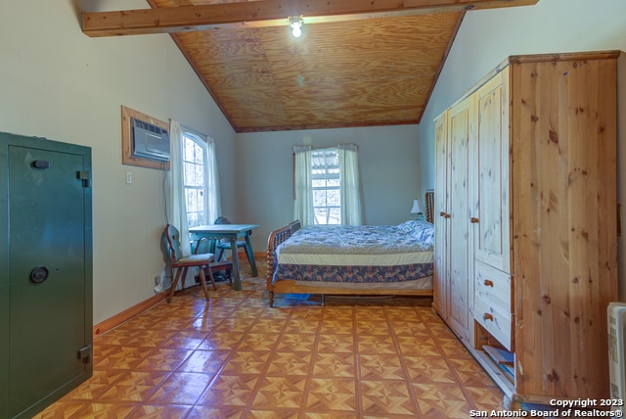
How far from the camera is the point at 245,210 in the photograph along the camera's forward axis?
244 inches

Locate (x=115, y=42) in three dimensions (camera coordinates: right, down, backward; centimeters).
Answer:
(-188, -159, -288)

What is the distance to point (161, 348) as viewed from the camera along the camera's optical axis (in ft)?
7.80

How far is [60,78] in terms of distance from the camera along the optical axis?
2336 mm

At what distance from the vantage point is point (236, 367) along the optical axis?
207 centimetres

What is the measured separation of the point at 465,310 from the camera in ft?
7.48

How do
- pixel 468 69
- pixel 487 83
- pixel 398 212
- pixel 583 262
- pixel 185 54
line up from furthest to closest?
pixel 398 212
pixel 185 54
pixel 468 69
pixel 487 83
pixel 583 262

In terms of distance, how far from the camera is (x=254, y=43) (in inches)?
157

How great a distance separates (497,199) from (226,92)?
450 cm

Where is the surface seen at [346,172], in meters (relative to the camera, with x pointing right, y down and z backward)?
(0.65, -0.70, -5.80)

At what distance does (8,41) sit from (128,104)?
3.60 ft

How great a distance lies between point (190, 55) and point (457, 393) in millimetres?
4788

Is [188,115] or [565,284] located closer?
[565,284]

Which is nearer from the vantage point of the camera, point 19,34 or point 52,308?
point 52,308

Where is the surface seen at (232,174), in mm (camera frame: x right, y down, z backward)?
(-1568, -675, -5875)

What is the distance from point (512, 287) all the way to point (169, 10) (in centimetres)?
310

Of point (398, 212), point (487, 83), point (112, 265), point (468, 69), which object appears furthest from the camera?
point (398, 212)

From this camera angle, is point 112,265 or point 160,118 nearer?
point 112,265

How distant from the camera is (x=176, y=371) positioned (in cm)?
204

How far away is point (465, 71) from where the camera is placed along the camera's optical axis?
3508 mm

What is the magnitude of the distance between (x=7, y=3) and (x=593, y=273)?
384 centimetres

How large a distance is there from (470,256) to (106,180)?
3.13m

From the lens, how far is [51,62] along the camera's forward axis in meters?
2.27
